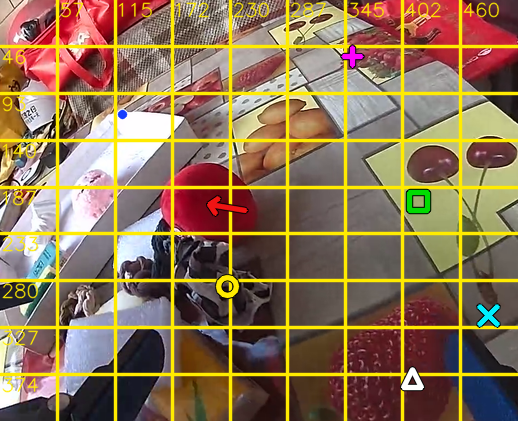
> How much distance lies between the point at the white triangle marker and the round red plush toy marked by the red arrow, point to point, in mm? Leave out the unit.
163
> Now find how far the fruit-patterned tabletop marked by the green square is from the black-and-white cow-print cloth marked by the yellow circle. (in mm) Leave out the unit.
136
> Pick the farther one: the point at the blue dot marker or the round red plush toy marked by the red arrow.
point at the blue dot marker
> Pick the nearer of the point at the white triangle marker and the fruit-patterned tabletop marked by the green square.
point at the white triangle marker
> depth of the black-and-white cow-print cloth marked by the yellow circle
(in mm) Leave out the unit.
186
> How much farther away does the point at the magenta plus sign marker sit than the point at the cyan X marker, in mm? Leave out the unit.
227
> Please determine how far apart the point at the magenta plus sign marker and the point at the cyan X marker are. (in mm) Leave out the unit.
333
